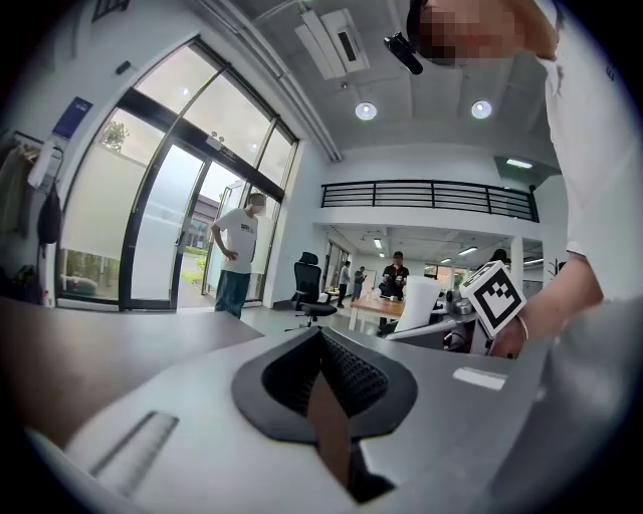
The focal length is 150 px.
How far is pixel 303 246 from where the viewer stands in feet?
13.096

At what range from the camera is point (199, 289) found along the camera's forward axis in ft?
7.884

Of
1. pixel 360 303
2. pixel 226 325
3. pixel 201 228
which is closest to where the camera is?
pixel 226 325

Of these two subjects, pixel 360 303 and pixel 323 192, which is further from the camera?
pixel 323 192

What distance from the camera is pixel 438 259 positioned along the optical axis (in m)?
5.268

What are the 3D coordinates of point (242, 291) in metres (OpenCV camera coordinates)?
(-0.931, 0.439, 1.656)

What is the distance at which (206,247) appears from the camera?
7.721ft

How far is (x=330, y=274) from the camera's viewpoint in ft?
18.817

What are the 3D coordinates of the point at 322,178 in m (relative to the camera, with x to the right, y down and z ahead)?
(0.014, -2.358, 4.401)

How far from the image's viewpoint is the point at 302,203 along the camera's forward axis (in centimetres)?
374.8

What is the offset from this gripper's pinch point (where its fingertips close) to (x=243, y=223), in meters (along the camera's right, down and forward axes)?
(-0.879, -0.404, 1.470)

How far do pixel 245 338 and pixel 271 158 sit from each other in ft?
12.155

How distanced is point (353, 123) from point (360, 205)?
261.6 cm

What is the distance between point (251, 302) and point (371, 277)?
12.589 ft

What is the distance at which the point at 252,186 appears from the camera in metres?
2.645

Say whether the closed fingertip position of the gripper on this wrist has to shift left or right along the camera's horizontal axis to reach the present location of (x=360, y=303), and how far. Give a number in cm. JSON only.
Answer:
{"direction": "right", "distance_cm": 39.9}

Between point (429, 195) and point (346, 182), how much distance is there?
7.534ft

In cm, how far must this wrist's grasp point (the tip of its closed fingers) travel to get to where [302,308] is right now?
192.1

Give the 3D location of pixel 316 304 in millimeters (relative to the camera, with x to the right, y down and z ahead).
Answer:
(-65, 721, 2120)

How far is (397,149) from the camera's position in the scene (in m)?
3.665

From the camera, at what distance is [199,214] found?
6.645 ft

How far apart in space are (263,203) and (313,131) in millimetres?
3267

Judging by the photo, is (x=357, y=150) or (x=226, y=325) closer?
(x=226, y=325)

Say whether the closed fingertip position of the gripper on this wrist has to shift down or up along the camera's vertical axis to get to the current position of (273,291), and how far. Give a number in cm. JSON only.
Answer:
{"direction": "down", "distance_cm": 74.7}

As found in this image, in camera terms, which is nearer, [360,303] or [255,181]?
[360,303]

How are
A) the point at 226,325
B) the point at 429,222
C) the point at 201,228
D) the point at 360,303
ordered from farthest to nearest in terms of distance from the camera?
the point at 429,222 → the point at 201,228 → the point at 360,303 → the point at 226,325

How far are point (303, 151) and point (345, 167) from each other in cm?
145.4
